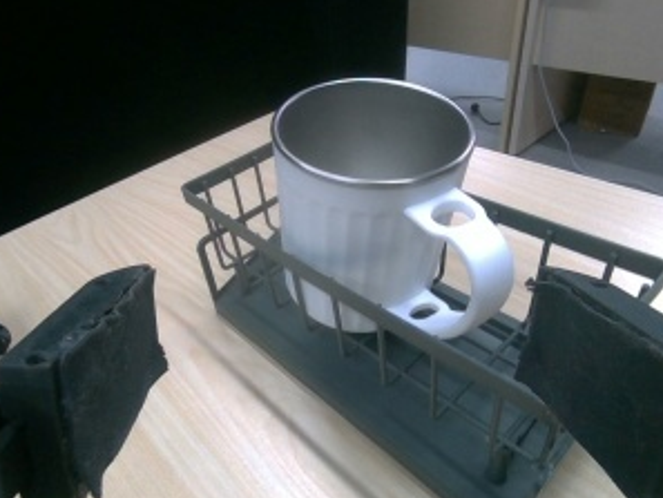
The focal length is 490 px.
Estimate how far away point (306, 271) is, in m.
0.22
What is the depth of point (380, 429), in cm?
24.8
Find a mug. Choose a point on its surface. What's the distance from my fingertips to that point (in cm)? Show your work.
Where the fingertips would meet: pixel (334, 284), depth ≈ 11.2 cm
Mug: pixel (371, 213), depth ≈ 18.8 cm
Forward = object depth − fingertip depth = 18.8 − 11.2 = 7.6 cm
Right of the fingertips ≈ 2.0 cm
Down from the fingertips ≈ -2.3 cm
Total distance = √(forward² + right² + down²) = √(7.6² + 2.0² + (-2.3)²) = 8.2 cm
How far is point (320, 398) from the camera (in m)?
0.28
